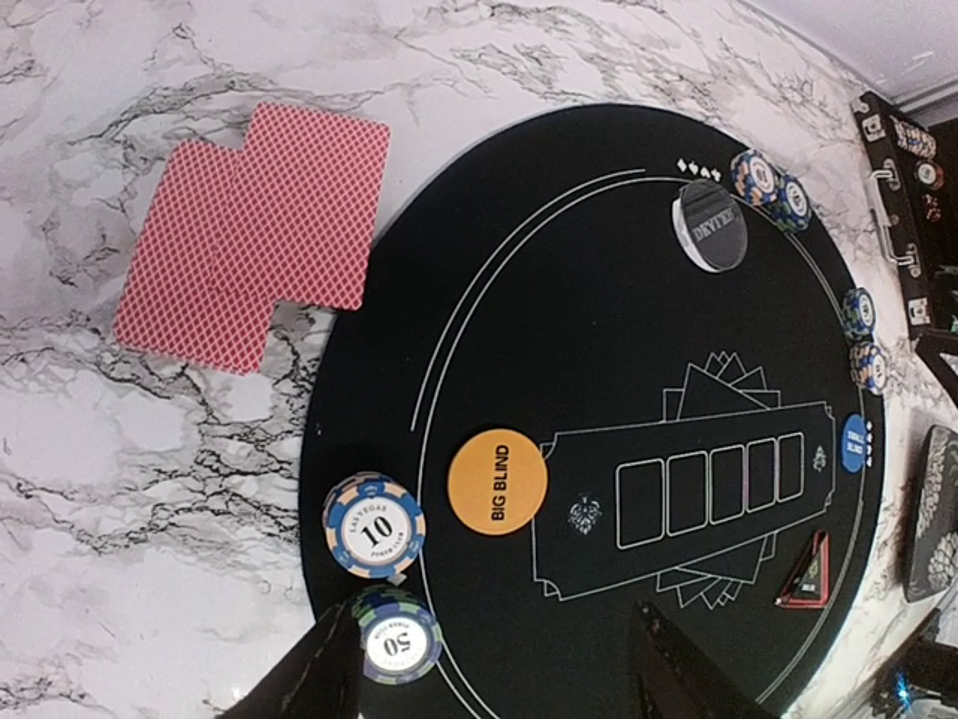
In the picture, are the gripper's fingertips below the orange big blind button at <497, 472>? Yes.
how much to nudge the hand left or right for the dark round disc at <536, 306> It's 2.2 centimetres to the right.
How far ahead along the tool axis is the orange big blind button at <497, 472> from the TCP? Estimated 12.4 centimetres.
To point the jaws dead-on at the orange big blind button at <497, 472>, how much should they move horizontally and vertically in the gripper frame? You'd move 0.3 centimetres to the right and 5.0 centimetres down.
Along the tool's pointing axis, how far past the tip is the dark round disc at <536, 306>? 17.2 centimetres forward.
